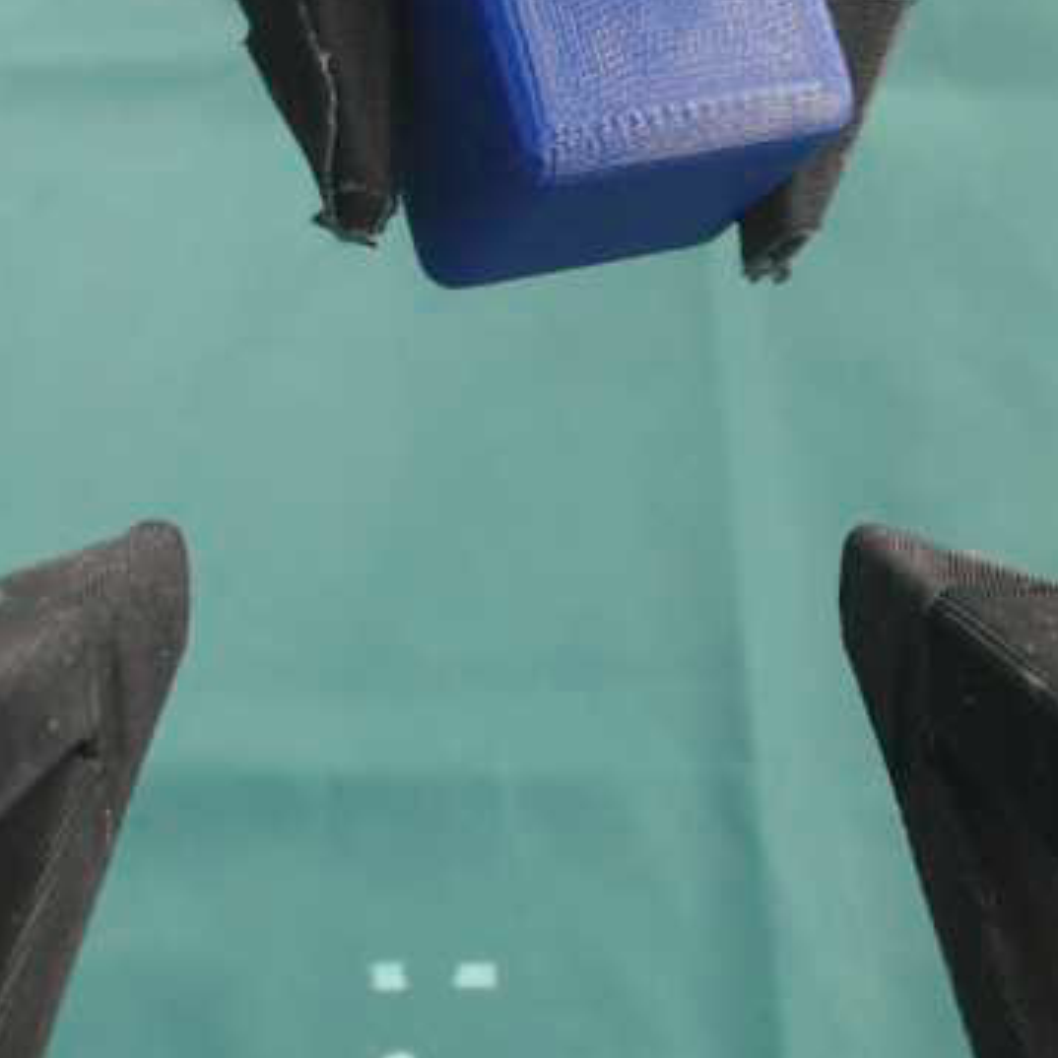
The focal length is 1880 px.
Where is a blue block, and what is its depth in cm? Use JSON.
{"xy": [622, 36], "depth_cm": 15.7}
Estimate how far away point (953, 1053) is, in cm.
43.2
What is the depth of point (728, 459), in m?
0.535
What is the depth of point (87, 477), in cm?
52.4
